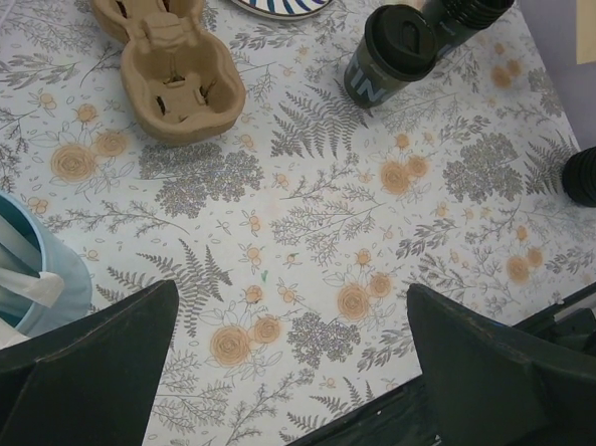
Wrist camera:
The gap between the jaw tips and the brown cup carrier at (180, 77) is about 0.347 m.
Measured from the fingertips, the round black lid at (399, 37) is 0.373 m away.
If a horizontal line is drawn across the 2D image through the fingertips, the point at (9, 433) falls below it.
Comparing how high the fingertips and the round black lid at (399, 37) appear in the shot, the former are lower.
